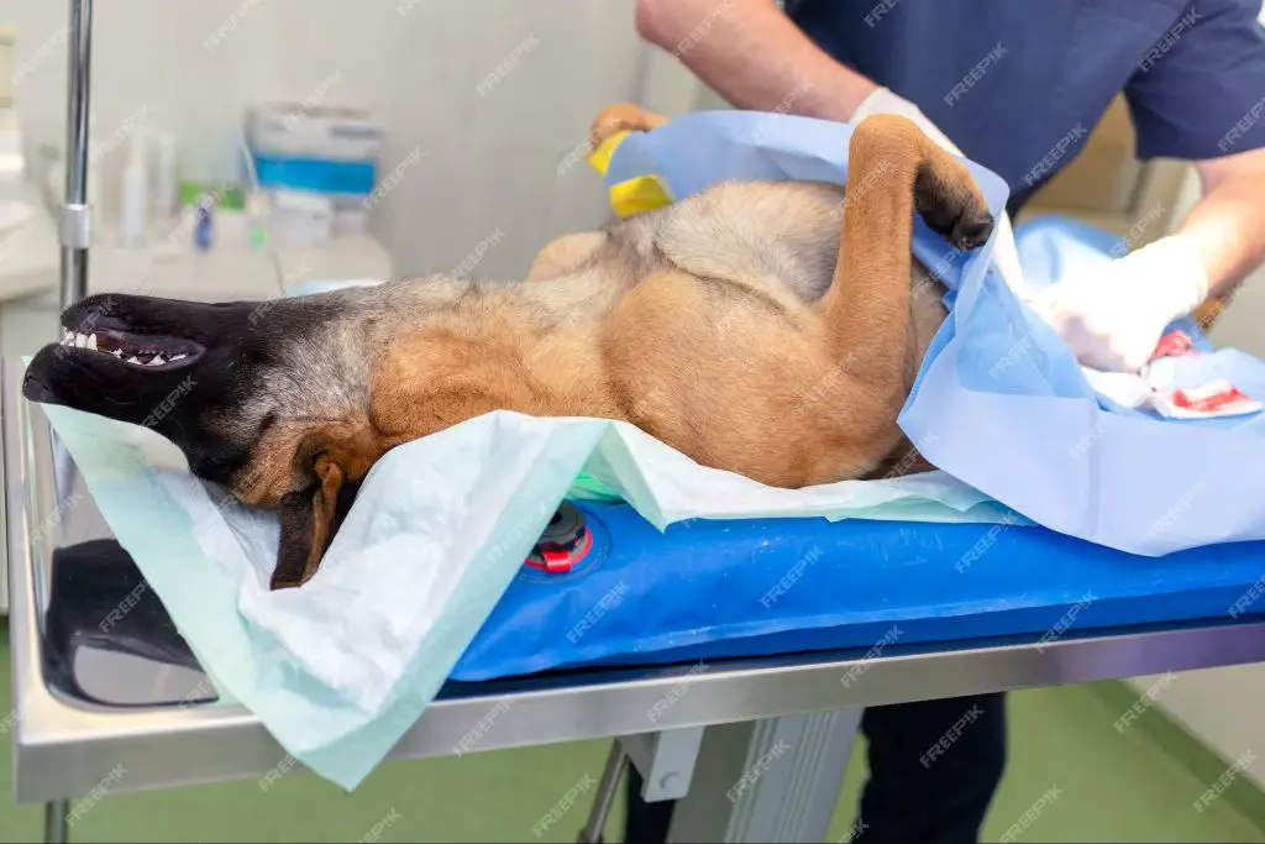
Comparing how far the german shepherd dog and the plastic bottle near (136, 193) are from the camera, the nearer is the german shepherd dog.
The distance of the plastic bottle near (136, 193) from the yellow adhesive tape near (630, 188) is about 3 ft.
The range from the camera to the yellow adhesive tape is 5 ft.
